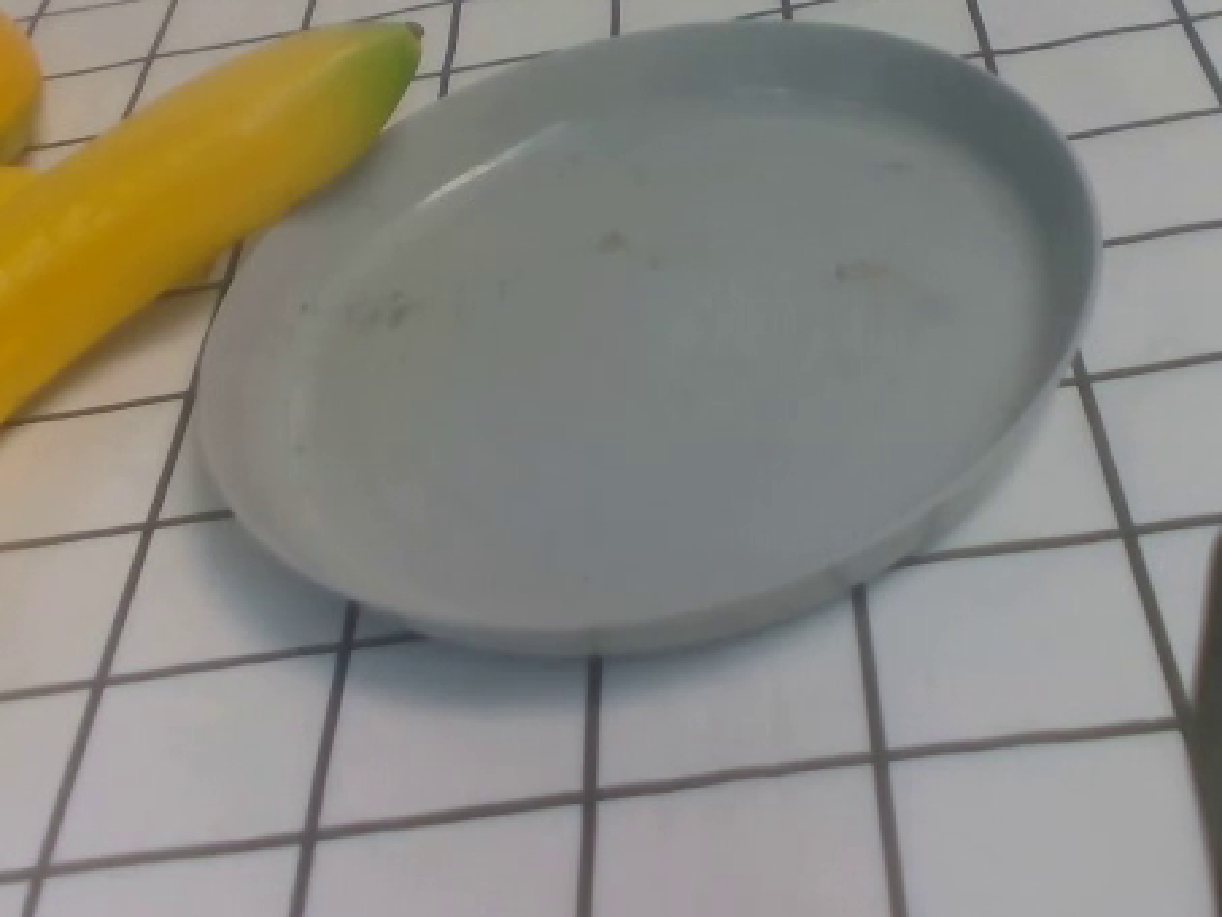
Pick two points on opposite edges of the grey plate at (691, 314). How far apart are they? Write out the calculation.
True size ≈ 17.8 cm
Edges: (208, 452), (1095, 231)
Size in the image = √((1095 - 208)² + (452 - 231)²) = 914 px
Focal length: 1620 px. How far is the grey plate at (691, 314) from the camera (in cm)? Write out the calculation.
Depth = focal length · true size / size in the image = 1620 · 17.8 / 914 = 31.5 cm
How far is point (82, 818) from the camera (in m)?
0.278
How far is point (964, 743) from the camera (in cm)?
25.6
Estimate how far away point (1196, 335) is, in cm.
31.3
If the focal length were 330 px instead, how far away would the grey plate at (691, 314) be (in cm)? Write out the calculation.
Depth = focal length · true size / size in the image = 330 · 17.8 / 914 = 6.4 cm
